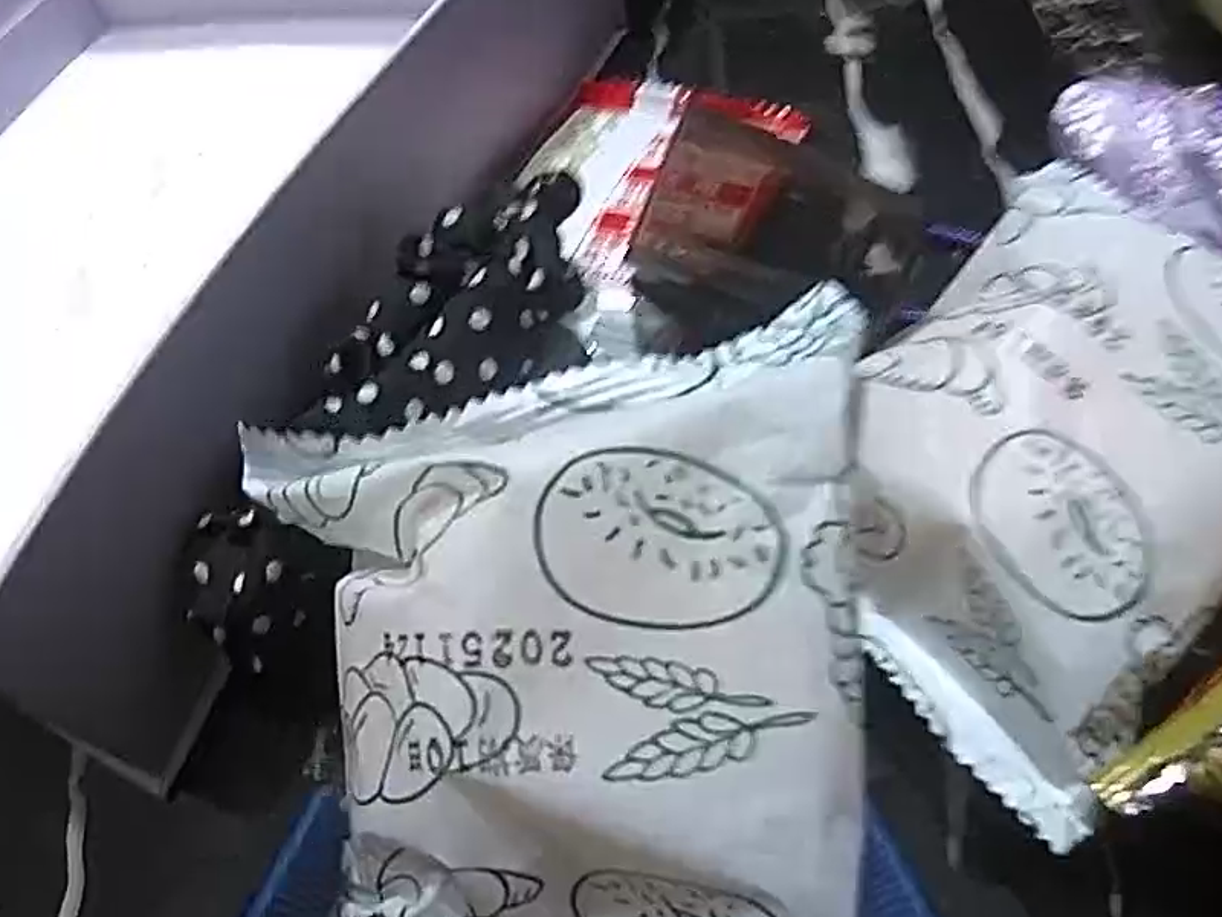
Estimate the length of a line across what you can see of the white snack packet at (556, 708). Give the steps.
Real size ~ 5.9 cm
Edge pixels: (341, 745), (858, 657)
Size in pixels = sqrt((858 - 341)**2 + (745 - 657)**2) = 524 px
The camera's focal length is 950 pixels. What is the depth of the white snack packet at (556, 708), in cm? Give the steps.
Depth = focal length * real size / size in pixels = 950 * 5.9 / 524 = 10.7 cm
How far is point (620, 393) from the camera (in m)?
0.11
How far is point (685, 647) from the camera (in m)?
0.10
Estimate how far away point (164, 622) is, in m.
0.15
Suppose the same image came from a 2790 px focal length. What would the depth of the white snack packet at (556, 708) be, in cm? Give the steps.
Depth = focal length * real size / size in pixels = 2790 * 5.9 / 524 = 31.4 cm
